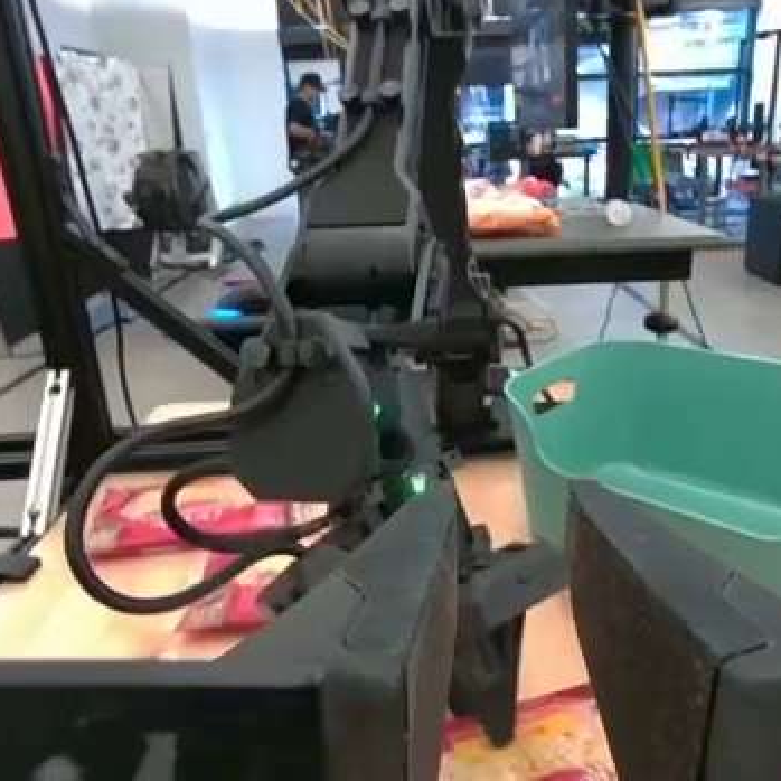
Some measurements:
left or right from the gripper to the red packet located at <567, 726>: right
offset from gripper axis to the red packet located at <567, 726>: 0.052 m to the right / 0.249 m down
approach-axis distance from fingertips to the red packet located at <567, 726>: 0.199 m
